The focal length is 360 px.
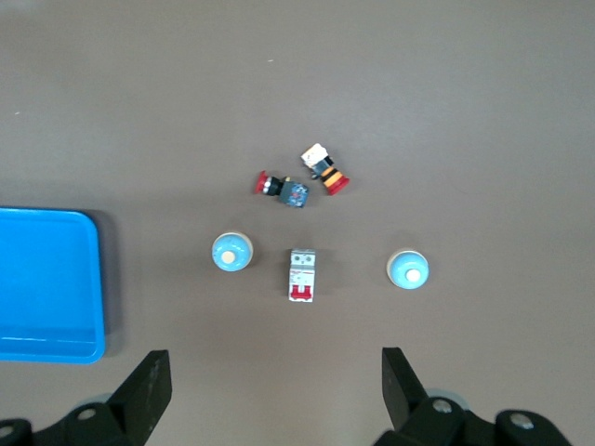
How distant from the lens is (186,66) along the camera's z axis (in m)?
0.54

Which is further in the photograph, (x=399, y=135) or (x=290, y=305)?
(x=290, y=305)

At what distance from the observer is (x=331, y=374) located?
24.79 inches

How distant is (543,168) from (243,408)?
64.4 cm

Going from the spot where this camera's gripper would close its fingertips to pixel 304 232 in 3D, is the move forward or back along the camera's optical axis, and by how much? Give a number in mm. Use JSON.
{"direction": "forward", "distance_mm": 418}

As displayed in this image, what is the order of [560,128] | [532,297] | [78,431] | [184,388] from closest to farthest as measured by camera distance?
[78,431] → [560,128] → [532,297] → [184,388]

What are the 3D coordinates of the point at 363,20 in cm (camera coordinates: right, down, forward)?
(9.3, -29.6, 51.9)

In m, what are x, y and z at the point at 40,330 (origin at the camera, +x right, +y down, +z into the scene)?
(-0.455, 0.186, 0.625)

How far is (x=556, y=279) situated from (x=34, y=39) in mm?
899

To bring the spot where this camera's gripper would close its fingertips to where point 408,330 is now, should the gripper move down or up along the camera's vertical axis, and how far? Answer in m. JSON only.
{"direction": "down", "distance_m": 0.120}

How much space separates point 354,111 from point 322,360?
1.368ft

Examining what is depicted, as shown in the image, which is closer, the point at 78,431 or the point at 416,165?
the point at 78,431

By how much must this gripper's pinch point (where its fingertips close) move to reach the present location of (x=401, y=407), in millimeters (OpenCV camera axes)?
(45, 2, -43)

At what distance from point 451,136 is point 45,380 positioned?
81.7cm

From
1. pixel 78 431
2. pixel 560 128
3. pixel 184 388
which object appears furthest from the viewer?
pixel 184 388

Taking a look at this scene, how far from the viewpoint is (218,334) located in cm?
62.0

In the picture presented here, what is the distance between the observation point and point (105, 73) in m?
0.54

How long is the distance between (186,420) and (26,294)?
358 millimetres

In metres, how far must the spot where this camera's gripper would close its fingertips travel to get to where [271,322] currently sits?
0.47

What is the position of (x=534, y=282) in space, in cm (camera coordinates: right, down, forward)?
(38.5, 9.6, 58.6)

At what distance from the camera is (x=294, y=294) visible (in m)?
0.53

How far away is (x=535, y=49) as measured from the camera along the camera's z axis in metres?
0.52

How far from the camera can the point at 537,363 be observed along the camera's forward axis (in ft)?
2.01

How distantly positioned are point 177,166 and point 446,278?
0.47 metres

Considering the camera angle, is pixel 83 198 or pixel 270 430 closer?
pixel 83 198

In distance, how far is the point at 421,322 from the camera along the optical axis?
1.988 feet

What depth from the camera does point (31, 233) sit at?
23.27 inches
